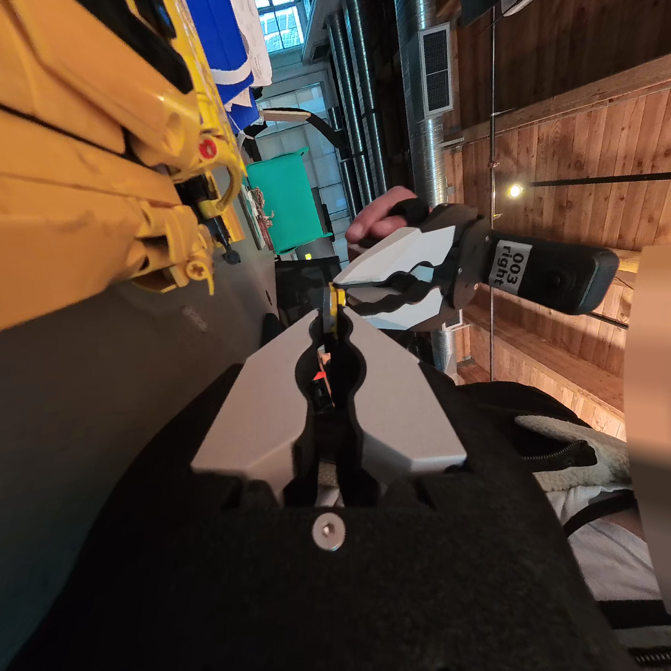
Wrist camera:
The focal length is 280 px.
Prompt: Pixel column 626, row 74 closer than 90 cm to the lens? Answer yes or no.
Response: no

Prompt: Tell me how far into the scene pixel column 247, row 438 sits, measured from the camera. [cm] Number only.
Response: 7.0

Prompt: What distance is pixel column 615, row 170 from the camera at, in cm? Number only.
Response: 221.2

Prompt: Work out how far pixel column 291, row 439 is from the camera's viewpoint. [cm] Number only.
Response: 7.0

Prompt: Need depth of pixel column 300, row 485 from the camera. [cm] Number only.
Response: 23.4

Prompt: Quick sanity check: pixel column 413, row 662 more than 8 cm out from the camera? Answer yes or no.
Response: no

